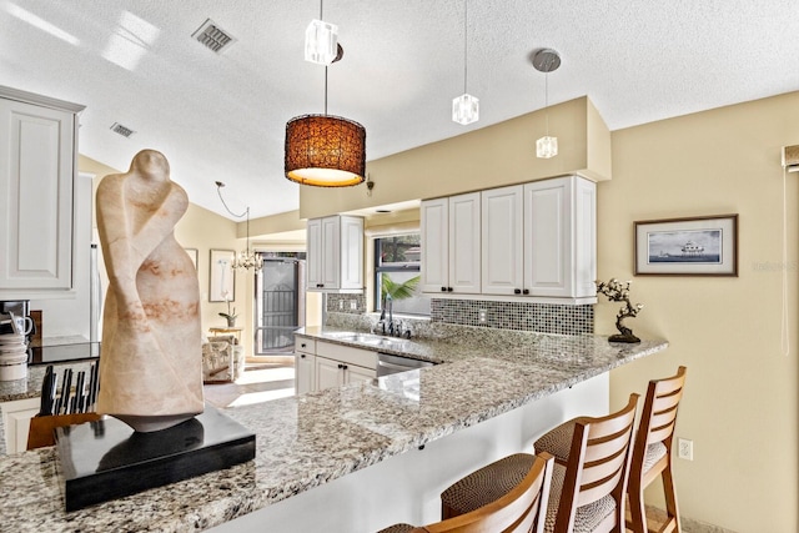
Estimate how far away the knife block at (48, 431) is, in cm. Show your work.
Edge pixels: (29, 422), (101, 417)
Physical span ~ 21.3 cm
Span in pixels = sqrt((101 - 29)**2 + (422 - 417)**2) = 72 px
Focal length ~ 450 px
Distance from the camera = focal length * physical span / span in pixels = 450 * 21.3 / 72 = 133.1 cm
